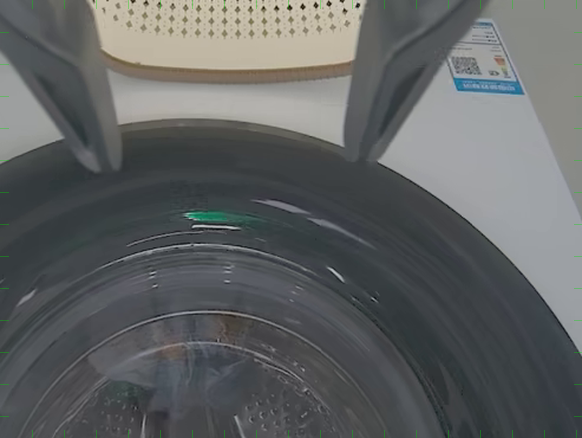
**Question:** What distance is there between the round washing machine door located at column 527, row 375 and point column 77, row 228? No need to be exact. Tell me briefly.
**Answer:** Roughly 291 mm.

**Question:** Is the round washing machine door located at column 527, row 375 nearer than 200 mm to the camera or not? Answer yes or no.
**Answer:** no

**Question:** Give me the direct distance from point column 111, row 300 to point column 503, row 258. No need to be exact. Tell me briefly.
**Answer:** roughly 261 mm

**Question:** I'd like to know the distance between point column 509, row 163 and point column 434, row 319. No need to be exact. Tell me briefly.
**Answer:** My estimate is 172 mm.

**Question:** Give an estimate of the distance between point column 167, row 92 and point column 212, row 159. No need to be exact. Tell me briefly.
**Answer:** 122 mm

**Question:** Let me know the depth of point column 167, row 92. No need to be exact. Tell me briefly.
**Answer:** Roughly 481 mm.

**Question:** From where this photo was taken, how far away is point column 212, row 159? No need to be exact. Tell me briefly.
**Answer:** The camera is 393 mm from point column 212, row 159.

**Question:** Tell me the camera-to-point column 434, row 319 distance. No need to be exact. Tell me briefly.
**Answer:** Close to 377 mm.

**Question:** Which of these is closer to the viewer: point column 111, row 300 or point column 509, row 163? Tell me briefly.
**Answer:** point column 111, row 300

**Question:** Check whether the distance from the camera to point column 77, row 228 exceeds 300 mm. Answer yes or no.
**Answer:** yes

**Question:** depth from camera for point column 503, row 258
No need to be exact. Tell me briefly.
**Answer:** Roughly 383 mm from the viewpoint.

